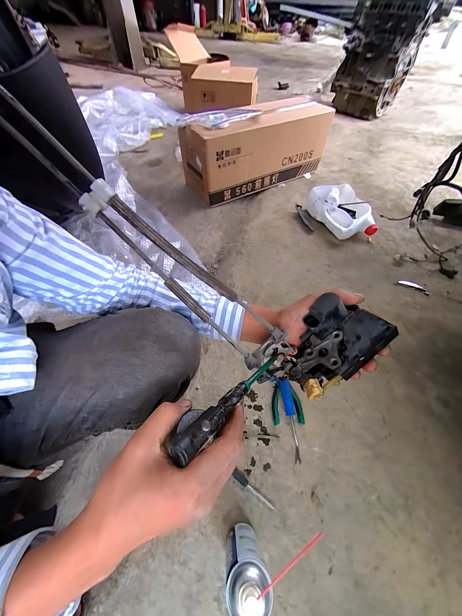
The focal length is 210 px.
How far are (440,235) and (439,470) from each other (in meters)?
0.954

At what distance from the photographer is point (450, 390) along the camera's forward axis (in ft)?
1.942

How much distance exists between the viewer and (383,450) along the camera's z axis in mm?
515

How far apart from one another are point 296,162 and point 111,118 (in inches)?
61.58

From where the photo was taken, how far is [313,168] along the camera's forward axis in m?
1.235

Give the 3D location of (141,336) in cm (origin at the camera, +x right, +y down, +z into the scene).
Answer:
(-9.4, 2.9, 22.0)

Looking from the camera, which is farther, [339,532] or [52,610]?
[339,532]

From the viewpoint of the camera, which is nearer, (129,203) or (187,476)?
(187,476)

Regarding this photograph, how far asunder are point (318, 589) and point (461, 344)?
29.95 inches

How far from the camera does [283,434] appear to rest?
0.530 m

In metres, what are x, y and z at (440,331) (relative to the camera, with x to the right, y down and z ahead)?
(0.689, 0.077, 0.697)

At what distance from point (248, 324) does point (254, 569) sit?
0.349 m

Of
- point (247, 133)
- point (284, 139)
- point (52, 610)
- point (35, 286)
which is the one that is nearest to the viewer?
point (52, 610)

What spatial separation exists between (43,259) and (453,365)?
979 millimetres

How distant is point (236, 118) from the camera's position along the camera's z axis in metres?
0.876

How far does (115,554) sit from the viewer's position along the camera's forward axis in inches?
6.15

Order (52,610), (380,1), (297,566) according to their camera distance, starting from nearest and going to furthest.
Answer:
(52,610) < (297,566) < (380,1)

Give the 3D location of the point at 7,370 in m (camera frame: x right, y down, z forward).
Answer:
(-0.202, 0.056, 0.191)

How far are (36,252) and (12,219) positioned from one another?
32mm

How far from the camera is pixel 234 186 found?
103.4 cm

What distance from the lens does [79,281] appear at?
0.825ft

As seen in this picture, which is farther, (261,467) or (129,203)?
(129,203)

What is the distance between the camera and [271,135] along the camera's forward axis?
953 mm
